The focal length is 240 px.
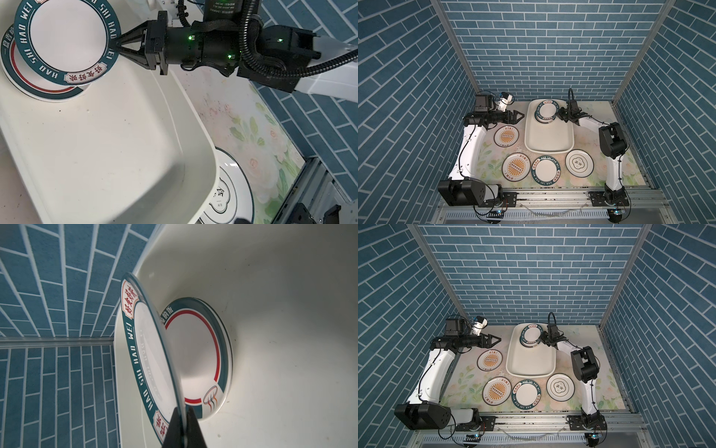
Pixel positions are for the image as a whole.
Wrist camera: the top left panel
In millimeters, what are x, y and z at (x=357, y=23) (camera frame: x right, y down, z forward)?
(421, -211, 722)

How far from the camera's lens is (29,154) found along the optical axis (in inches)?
13.18

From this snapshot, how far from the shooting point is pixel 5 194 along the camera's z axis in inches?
11.97

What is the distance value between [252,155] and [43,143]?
1.764 ft

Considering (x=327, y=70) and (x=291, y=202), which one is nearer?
(x=327, y=70)

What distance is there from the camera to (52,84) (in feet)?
1.261

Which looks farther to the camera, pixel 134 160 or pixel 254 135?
pixel 254 135

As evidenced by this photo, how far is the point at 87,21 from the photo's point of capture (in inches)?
14.94

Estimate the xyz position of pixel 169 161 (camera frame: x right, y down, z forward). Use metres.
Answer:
(-0.025, 0.095, 0.511)

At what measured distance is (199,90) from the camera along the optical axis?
0.678 meters

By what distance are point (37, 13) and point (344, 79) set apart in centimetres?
42.9

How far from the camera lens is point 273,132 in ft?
2.669

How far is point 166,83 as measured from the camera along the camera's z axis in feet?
1.633

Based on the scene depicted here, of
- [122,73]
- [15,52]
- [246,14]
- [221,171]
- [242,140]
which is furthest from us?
[242,140]

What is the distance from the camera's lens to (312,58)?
337 mm

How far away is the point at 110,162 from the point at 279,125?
60.1 centimetres

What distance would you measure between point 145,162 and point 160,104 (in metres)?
0.117

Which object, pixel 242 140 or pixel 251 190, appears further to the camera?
pixel 242 140

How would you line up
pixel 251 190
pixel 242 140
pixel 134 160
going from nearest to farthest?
1. pixel 134 160
2. pixel 251 190
3. pixel 242 140

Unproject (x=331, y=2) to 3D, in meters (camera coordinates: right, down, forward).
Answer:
(0.375, -0.271, 0.730)

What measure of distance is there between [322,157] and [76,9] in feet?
2.769

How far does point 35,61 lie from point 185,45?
0.231m

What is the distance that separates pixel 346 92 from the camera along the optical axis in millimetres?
349
